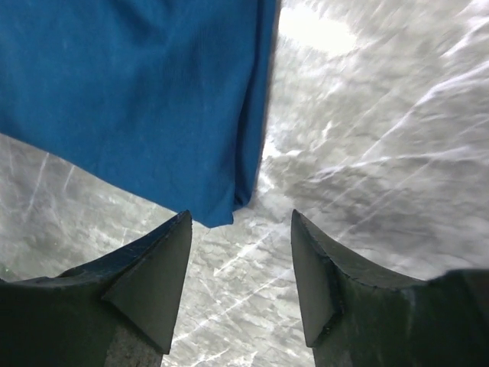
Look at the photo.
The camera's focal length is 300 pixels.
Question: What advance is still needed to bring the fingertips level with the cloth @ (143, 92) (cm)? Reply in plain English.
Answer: 7.9cm ahead.

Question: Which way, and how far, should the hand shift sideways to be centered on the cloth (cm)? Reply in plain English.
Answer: Should be 6.2cm left.

